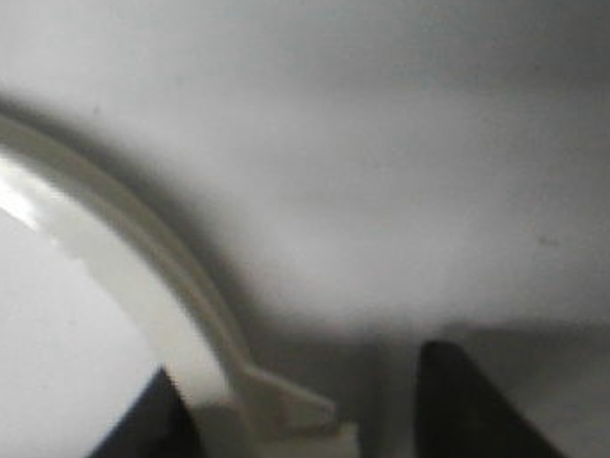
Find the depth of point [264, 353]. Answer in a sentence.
The camera is separated from point [264, 353] by 13 centimeters.
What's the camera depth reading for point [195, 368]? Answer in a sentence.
From the viewpoint of this photo, point [195, 368] is 10 centimeters away.
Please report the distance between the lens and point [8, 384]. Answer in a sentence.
The depth of point [8, 384] is 13 centimeters.
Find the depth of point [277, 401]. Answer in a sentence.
From where the picture was taken, point [277, 401] is about 11 centimeters away.
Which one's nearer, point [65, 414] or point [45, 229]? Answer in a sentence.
Comparing point [65, 414] and point [45, 229], the smaller distance from the camera belongs to point [45, 229].
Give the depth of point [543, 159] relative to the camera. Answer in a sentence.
Relative to the camera, point [543, 159] sits at a depth of 12 centimeters.
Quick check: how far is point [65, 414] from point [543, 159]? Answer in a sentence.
The actual distance between point [65, 414] and point [543, 159] is close to 8 centimeters.
